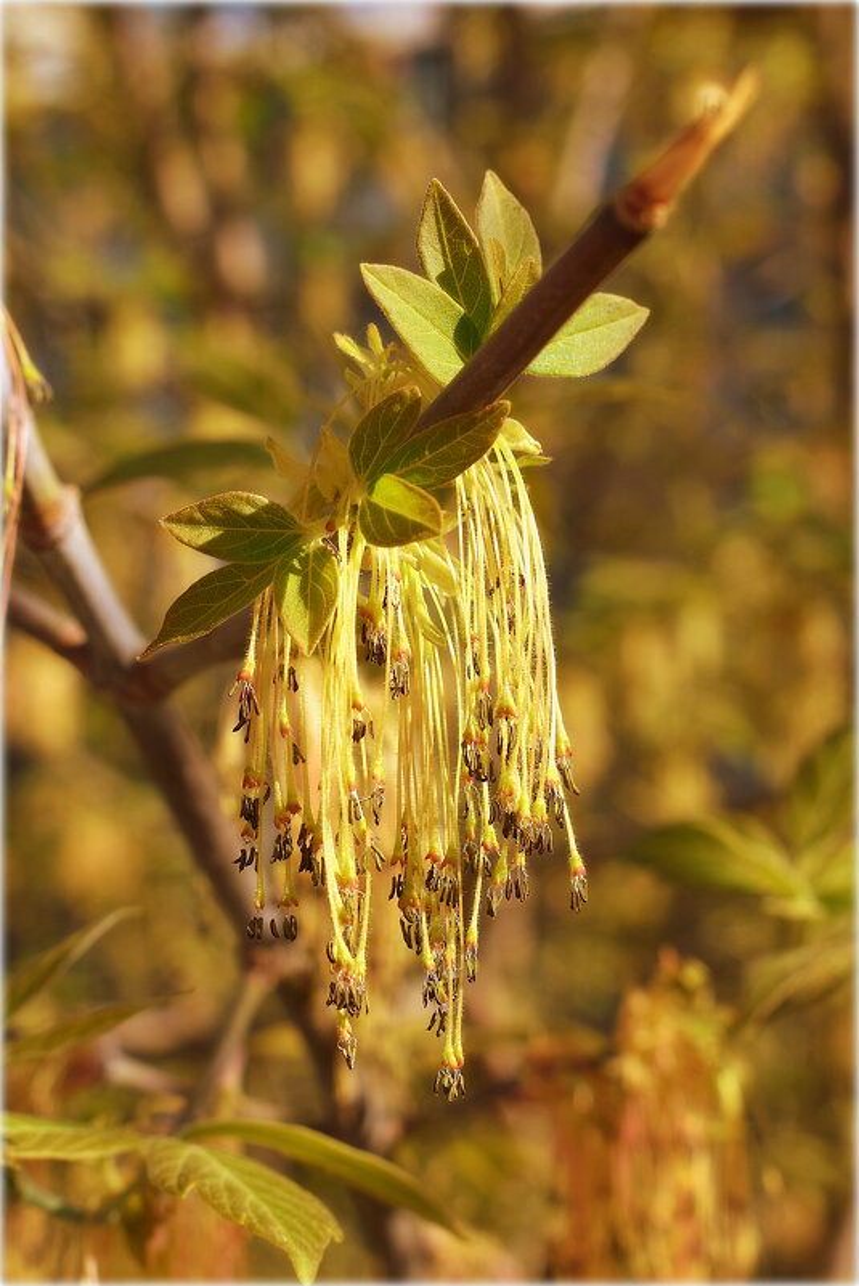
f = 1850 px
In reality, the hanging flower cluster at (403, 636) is 3.4 centimetres wide.
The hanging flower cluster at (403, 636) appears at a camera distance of 16.6 centimetres.
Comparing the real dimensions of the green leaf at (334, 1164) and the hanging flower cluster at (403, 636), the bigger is the hanging flower cluster.
